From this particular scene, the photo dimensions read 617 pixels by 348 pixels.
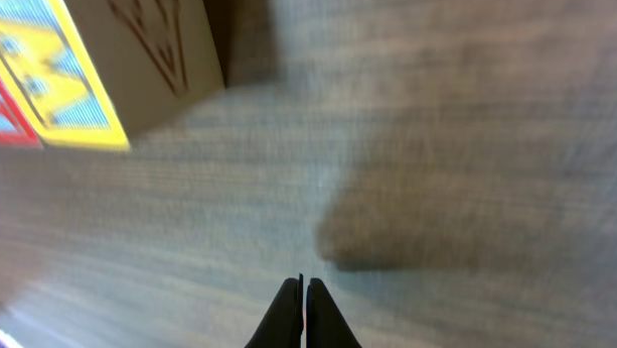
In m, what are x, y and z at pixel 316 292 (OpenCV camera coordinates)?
(0.002, 0.029, 0.081)

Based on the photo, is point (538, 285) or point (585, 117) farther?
point (538, 285)

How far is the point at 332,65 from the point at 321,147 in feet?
0.07

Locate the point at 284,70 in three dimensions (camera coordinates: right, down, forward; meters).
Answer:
(-0.005, -0.023, 0.071)

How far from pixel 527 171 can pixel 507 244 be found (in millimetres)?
19

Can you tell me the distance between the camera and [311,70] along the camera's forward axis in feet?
0.22

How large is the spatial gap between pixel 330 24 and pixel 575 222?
61 millimetres

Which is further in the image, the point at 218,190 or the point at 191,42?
the point at 218,190

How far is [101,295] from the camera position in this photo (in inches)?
8.42

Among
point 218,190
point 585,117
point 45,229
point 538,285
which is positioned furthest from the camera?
point 45,229

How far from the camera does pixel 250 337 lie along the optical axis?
0.15m

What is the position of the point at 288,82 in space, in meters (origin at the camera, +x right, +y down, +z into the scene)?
(-0.004, -0.020, 0.072)

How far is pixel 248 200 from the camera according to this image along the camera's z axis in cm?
9.9

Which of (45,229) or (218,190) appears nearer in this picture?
(218,190)

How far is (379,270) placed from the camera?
93mm

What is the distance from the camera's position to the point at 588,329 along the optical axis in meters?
0.07

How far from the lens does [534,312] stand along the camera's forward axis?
0.08m

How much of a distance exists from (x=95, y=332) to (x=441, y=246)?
0.32m

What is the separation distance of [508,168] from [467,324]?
0.167ft

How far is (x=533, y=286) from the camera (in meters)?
0.07

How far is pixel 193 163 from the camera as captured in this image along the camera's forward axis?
0.330 ft

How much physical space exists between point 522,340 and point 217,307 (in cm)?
11.8

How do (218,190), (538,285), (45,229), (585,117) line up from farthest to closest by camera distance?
(45,229), (218,190), (538,285), (585,117)
